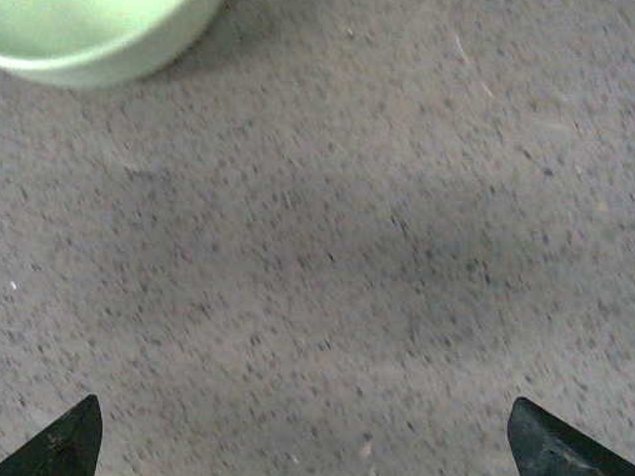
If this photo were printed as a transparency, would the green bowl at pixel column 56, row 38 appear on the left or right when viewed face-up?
Left
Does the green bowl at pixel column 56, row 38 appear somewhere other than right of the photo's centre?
Yes
